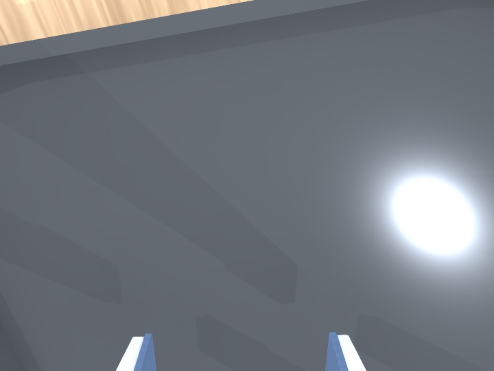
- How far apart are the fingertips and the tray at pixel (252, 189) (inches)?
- 2.1 in
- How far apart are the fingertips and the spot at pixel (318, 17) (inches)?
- 4.1 in
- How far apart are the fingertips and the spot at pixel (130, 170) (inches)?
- 2.7 in
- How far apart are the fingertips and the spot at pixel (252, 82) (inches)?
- 3.3 in
